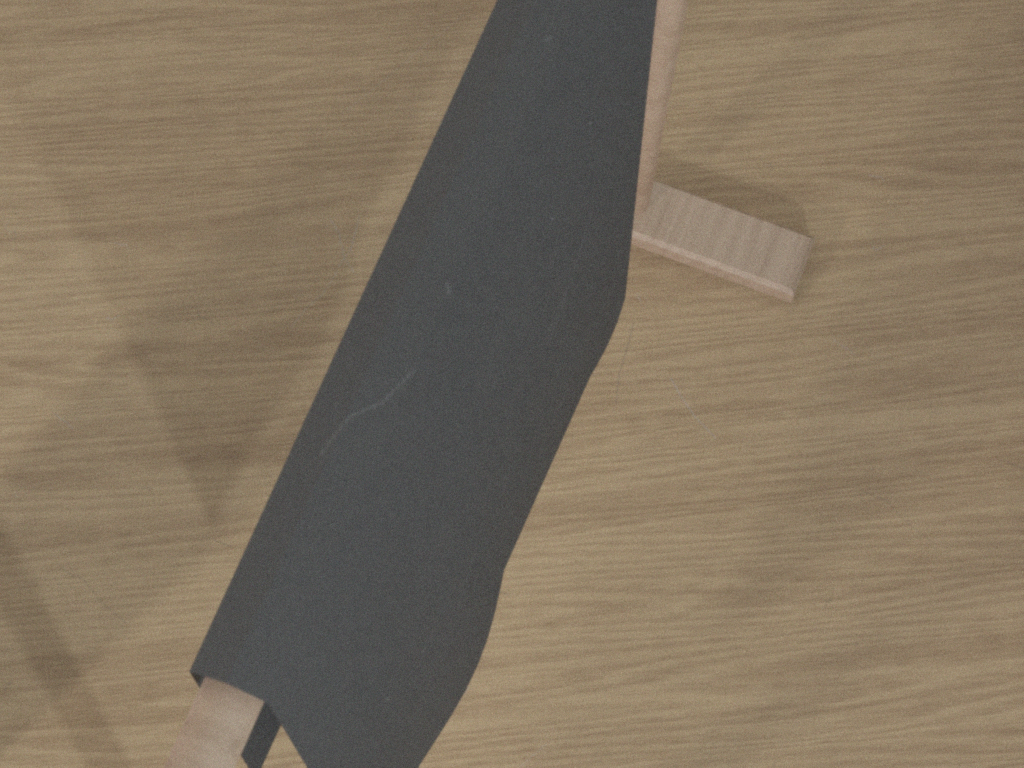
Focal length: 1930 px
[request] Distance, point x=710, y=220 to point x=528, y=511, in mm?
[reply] 197 millimetres
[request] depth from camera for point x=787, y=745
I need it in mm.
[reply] 788 millimetres
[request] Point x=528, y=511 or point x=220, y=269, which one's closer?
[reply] point x=528, y=511
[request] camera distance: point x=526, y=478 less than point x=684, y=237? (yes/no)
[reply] yes
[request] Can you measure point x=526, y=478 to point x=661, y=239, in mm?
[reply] 214 millimetres
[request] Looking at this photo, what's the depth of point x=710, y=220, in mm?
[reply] 853 millimetres
